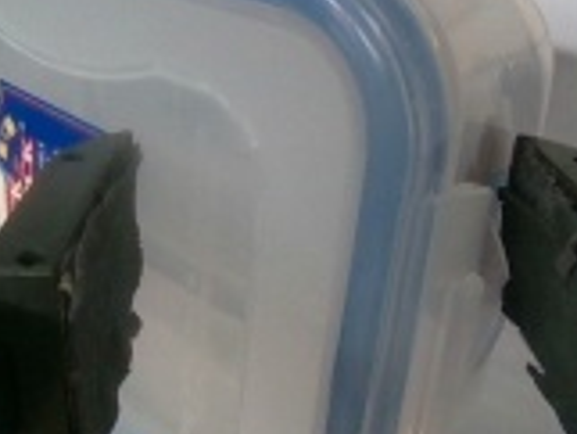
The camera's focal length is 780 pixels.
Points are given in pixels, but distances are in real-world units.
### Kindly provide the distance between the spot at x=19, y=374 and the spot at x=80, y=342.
0.6 cm

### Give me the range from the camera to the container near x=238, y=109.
9.3 cm

